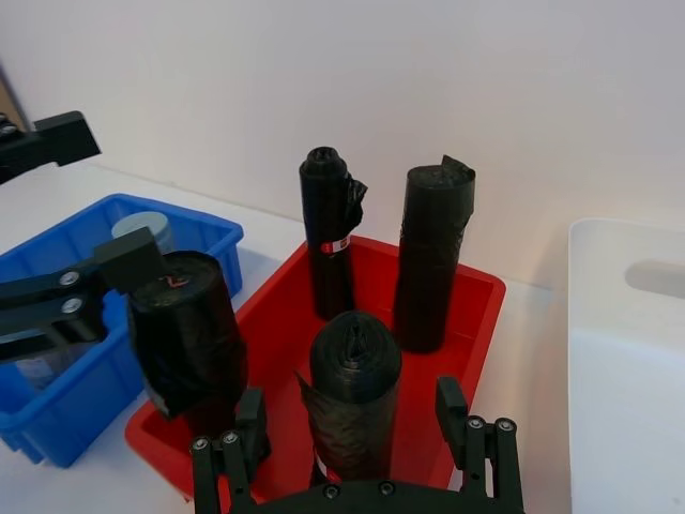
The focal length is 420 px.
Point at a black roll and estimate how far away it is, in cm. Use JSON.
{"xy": [439, 198], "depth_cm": 27.8}
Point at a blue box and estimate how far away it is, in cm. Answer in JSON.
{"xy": [50, 423], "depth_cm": 27.1}
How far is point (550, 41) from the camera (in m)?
0.319
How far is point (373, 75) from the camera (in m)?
0.397
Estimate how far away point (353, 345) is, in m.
0.167
